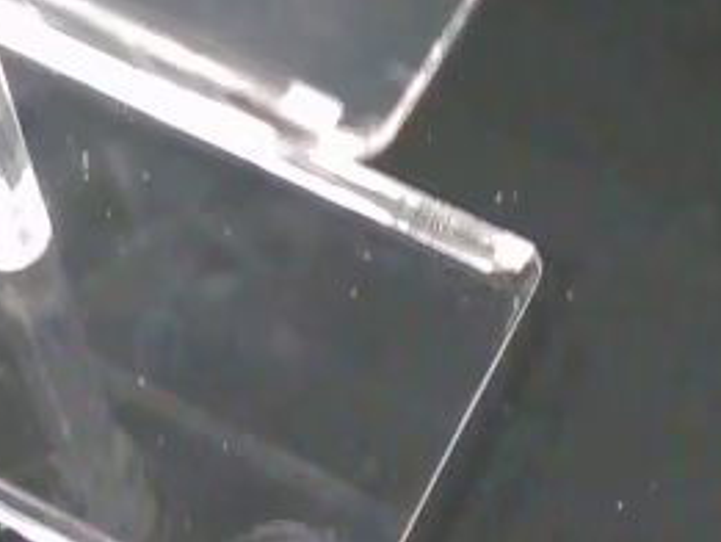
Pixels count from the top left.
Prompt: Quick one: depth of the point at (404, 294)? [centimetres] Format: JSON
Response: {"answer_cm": 34.4}

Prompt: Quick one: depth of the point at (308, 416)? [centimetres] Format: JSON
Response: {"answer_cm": 33.3}

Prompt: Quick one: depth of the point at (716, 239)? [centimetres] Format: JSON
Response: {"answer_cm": 35.3}

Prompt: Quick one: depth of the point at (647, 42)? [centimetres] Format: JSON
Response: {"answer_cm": 37.4}

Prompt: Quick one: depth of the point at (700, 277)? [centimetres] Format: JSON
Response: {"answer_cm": 34.9}

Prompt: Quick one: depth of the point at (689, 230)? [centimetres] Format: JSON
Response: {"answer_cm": 35.4}

